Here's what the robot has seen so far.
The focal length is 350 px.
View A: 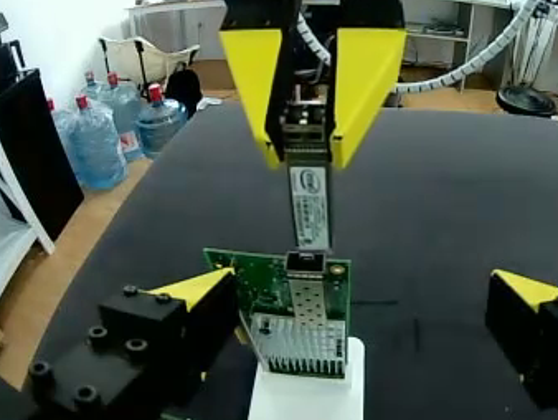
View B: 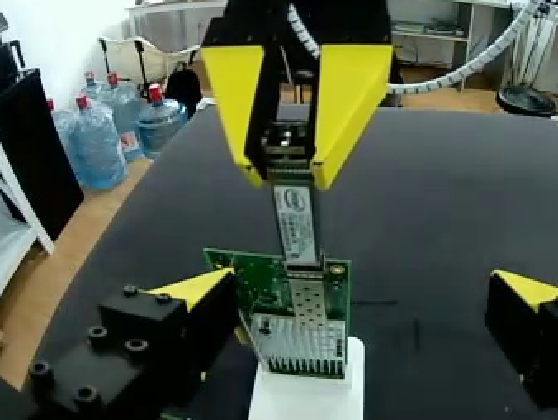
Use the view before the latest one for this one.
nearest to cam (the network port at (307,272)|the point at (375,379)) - The network port at (307,272).
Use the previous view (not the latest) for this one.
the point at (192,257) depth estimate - 355 millimeters.
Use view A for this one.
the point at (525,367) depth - 72 millimeters.
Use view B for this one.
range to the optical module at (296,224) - 128 millimeters.
